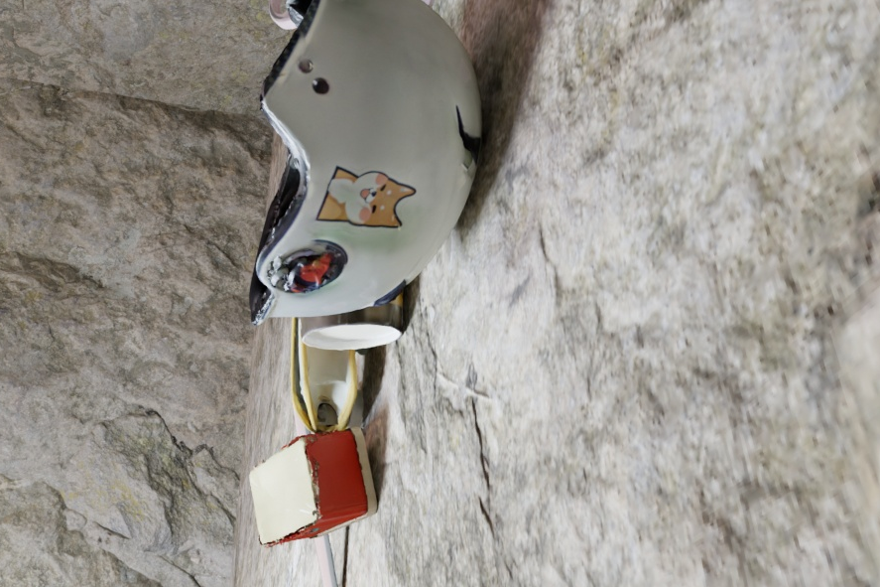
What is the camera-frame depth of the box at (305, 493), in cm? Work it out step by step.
Edges: (252, 498), (372, 474)
Real size across the line of sight ≈ 12.1 cm
Size in the image = sqrt((372 - 252)^2 + (498 - 474)^2) = 122 px
Focal length ≈ 910 px
Depth = focal length * real size / size in the image = 910 * 12.1 / 122 = 90.3 cm
